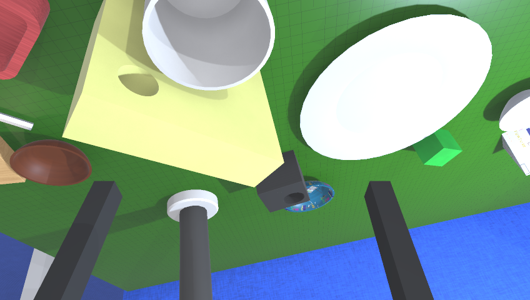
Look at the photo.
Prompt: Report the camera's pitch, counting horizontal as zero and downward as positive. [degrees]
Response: Approx. 37 degrees.

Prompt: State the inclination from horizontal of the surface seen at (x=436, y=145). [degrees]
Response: Approx. 90 degrees.

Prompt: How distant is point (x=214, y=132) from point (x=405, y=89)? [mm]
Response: Approx. 308 mm.

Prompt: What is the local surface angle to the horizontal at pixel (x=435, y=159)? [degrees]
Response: Approx. 1 degree.

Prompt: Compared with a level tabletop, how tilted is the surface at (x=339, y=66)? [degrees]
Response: Approx. 9 degrees.

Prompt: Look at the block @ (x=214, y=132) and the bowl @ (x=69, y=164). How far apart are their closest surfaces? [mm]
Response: Approx. 160 mm.

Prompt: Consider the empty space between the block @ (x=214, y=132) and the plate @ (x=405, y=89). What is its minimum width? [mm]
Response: Approx. 70 mm.

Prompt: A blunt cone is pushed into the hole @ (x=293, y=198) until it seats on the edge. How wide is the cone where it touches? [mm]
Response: Approx. 35 mm.

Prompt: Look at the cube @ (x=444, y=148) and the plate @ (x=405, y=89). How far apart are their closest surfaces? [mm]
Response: Approx. 5 mm.

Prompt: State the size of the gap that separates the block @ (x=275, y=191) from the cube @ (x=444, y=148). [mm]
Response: Approx. 198 mm.

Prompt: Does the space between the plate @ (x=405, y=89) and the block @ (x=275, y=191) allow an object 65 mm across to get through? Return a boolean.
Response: False

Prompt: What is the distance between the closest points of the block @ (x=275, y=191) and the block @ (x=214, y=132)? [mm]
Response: Approx. 156 mm.

